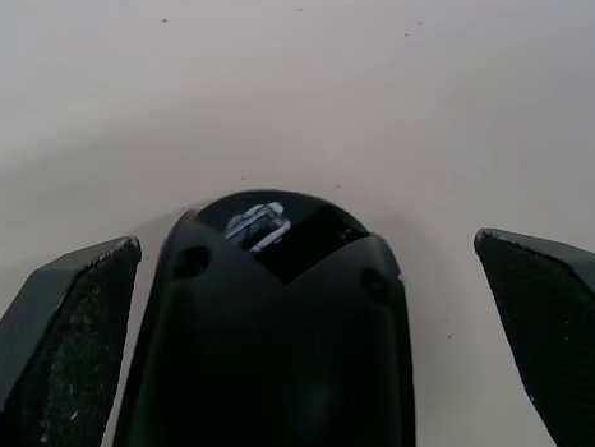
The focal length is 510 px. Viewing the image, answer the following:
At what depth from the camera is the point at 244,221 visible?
114mm

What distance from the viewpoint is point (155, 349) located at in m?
0.09

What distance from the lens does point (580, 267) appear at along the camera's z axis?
7.5 centimetres

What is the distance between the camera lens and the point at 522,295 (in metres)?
0.09

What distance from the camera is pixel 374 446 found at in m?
0.09

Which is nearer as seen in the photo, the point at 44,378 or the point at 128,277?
the point at 44,378

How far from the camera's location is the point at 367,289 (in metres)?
0.11

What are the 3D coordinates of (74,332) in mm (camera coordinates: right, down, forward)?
(-31, 15, 67)

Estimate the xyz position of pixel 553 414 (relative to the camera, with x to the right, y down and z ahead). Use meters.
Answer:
(0.039, 0.029, 0.080)

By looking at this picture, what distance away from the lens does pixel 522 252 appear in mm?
87

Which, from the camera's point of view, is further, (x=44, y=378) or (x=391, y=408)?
(x=391, y=408)

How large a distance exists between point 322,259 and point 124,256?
4.2 centimetres

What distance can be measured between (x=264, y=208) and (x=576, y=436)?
0.07 meters

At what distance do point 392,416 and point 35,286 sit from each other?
0.228 feet

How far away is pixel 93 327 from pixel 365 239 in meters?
0.07

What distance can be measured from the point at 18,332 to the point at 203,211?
0.209 feet

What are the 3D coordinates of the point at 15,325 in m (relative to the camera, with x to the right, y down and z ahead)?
(-0.036, 0.013, 0.061)

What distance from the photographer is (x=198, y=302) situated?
3.67 inches

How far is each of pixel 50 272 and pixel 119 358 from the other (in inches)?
0.98

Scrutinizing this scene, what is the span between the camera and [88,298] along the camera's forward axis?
73mm
